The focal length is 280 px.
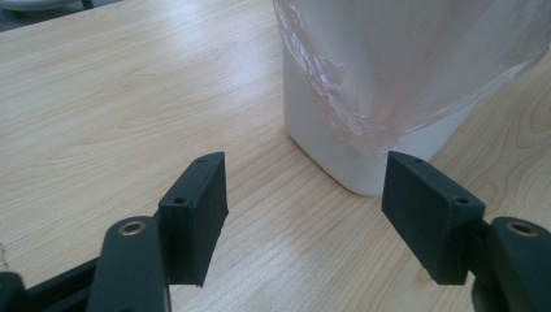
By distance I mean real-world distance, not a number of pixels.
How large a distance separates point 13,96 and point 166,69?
138 mm

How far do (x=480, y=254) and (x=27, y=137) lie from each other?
30.1 cm

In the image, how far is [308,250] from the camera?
0.572 ft

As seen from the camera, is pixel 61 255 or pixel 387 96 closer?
pixel 387 96

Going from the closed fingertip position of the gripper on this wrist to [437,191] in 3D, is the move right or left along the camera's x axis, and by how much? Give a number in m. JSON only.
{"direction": "right", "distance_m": 0.034}

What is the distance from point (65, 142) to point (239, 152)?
14.2cm

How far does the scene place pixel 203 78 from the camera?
0.915 ft

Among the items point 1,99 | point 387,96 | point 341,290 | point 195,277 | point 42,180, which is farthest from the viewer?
point 1,99

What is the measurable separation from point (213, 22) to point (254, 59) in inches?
3.75

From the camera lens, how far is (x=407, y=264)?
0.556ft

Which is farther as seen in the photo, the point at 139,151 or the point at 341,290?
the point at 139,151

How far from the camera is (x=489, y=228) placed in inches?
2.60

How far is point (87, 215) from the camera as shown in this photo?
0.186 meters

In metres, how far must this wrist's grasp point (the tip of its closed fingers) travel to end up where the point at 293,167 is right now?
0.100

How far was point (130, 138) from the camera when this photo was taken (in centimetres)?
22.9

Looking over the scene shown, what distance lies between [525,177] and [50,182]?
0.351 m

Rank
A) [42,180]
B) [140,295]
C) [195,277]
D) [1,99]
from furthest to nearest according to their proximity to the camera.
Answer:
[1,99], [42,180], [195,277], [140,295]

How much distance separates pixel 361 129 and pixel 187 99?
171mm

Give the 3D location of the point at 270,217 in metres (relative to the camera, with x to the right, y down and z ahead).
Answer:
(-0.004, 0.041, 0.188)

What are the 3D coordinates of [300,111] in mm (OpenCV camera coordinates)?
(17, -31, 194)

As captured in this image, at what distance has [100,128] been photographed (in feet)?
0.773

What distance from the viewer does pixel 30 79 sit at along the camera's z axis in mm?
274

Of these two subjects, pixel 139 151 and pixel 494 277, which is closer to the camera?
pixel 494 277

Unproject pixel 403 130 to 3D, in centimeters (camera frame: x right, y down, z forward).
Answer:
(6.7, -1.3, 14.8)

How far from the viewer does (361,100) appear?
0.482 feet

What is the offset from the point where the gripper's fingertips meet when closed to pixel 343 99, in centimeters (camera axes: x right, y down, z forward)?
(2.6, -3.8, 3.8)

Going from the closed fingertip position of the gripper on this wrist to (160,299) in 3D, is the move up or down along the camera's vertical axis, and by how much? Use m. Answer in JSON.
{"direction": "down", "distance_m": 0.017}
